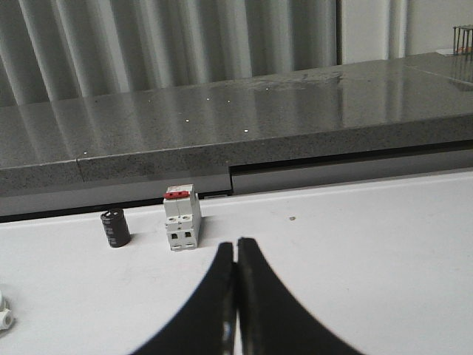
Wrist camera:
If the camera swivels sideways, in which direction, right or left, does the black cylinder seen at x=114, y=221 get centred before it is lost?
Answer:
left
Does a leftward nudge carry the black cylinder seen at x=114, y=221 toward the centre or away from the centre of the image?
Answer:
away from the centre
